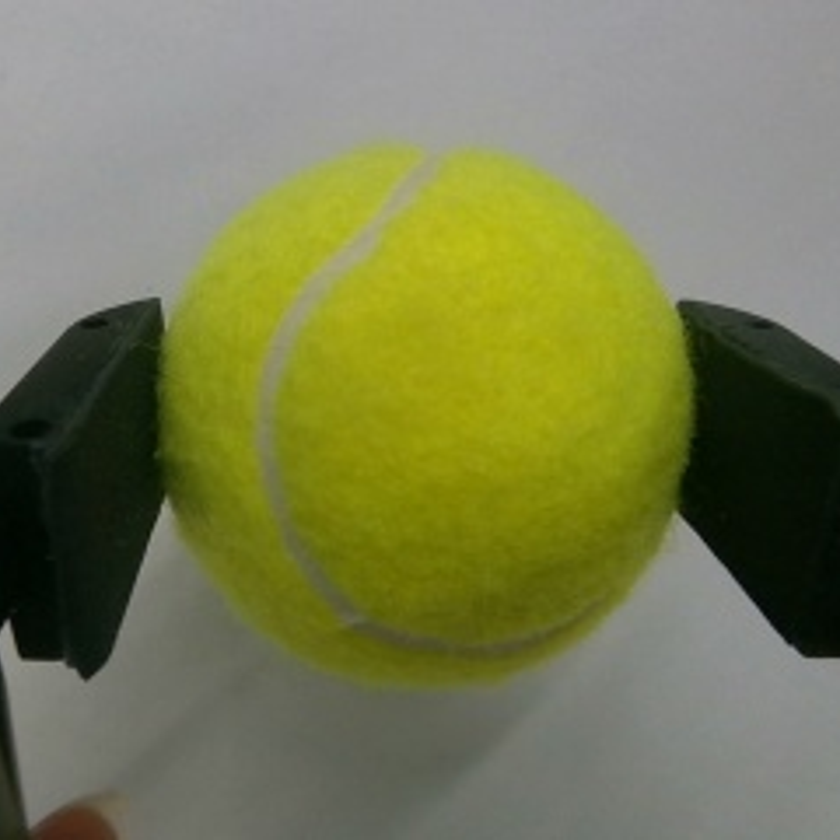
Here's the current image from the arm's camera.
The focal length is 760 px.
Prompt: Check whether the tennis ball measures more than 4.6cm from side to side.
Response: Yes.

